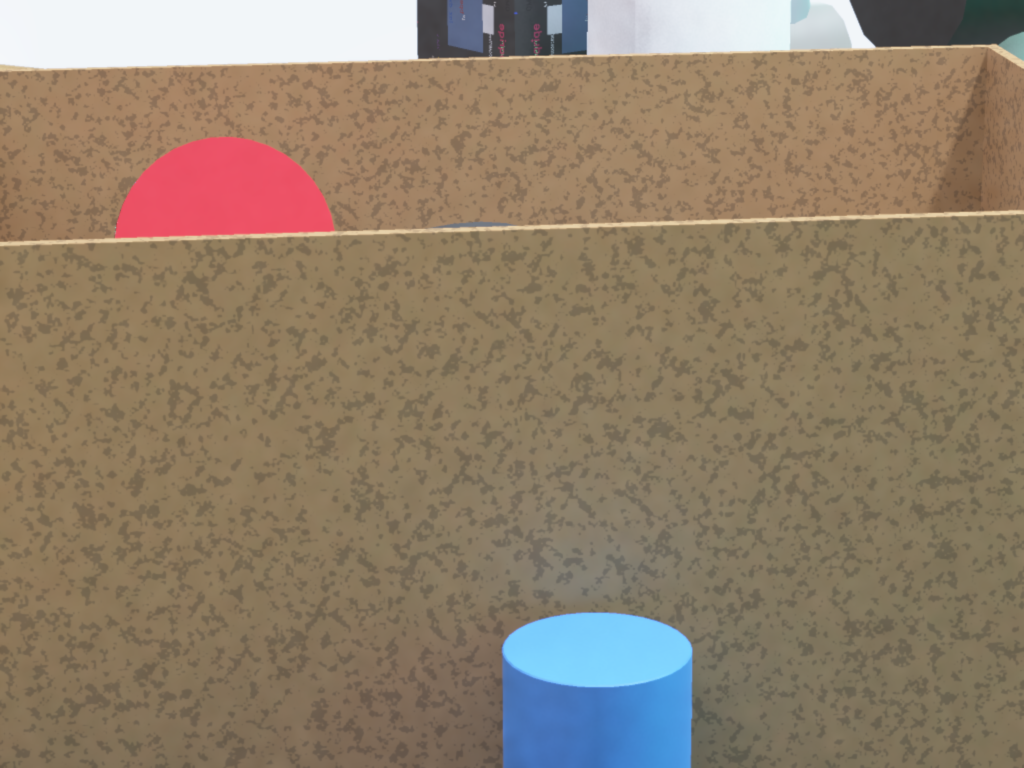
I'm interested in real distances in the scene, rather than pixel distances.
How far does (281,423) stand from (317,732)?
0.090 m

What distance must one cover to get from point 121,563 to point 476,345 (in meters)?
0.112

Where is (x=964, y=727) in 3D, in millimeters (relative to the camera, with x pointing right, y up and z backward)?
(128, -97, -749)

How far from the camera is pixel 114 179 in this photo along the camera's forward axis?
937 millimetres

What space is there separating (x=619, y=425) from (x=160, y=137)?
11.31 inches

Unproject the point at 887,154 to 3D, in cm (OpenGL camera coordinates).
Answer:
(13.7, 8.4, -96.3)

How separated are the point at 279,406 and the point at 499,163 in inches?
10.60

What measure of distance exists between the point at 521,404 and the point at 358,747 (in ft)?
0.354

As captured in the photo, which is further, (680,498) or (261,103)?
(261,103)

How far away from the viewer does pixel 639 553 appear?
0.723 metres

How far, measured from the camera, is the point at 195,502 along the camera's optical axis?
0.706 meters

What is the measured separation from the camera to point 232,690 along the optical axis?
28.46 inches

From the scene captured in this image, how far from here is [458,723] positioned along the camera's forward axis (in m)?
0.733

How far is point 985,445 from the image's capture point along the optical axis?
2.377 feet

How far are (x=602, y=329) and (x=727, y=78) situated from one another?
269mm

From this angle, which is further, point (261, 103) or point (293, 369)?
point (261, 103)

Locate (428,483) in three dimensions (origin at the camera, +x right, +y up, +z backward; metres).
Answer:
(-0.022, -0.027, -0.711)

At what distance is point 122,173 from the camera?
3.074 feet

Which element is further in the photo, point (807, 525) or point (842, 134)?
point (842, 134)

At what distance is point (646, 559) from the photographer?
0.724 m

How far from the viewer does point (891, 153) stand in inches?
37.93
